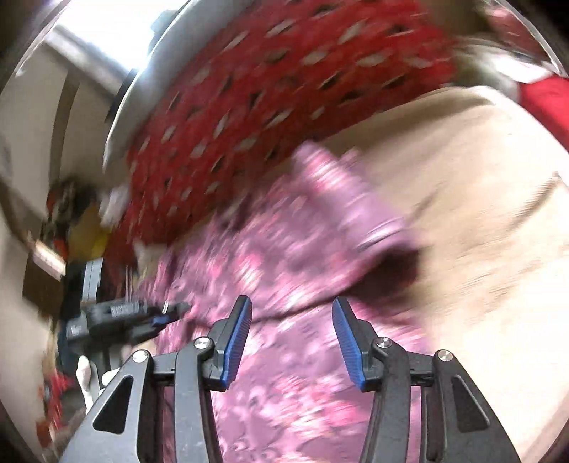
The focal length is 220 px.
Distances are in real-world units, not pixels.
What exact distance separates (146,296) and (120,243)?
36.3 centimetres

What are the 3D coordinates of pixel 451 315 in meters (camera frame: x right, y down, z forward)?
(0.110, 0.048, 0.111)

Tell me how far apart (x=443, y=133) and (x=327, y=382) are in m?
0.260

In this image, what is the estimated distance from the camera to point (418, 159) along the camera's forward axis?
0.180 metres

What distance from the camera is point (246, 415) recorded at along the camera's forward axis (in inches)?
6.29

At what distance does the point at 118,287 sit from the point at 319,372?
0.998 meters

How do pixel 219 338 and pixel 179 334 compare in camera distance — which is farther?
pixel 179 334

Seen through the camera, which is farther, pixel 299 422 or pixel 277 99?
pixel 277 99

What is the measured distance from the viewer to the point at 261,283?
239 mm

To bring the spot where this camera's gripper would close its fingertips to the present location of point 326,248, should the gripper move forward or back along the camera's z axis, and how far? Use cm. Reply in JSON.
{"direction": "forward", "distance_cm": 7.6}

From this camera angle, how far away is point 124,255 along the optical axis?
727 mm

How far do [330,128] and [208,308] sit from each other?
0.353 meters

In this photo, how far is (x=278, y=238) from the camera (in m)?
0.258

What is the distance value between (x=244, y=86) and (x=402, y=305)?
377 millimetres

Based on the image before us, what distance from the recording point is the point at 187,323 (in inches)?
11.40

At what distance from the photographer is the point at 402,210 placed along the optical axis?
0.560 feet

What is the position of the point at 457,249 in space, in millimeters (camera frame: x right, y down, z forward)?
(125, 5, 125)

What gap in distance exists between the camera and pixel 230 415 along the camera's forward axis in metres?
0.168

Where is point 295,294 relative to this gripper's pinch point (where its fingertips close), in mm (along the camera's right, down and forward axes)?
(7, 11, 74)

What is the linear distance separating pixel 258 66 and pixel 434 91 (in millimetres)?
269

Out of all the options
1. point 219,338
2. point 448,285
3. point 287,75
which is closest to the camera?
point 219,338

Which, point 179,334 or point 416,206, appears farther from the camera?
point 179,334

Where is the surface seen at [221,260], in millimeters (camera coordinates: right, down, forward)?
(-96, 25, 311)

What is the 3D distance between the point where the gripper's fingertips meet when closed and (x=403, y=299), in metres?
0.082

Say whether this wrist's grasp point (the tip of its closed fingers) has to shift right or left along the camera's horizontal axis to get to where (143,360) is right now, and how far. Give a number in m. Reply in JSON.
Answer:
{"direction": "left", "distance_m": 0.053}

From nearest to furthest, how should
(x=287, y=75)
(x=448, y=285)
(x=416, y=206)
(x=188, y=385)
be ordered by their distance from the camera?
(x=188, y=385) → (x=448, y=285) → (x=416, y=206) → (x=287, y=75)

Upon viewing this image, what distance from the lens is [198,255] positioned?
36.8 cm
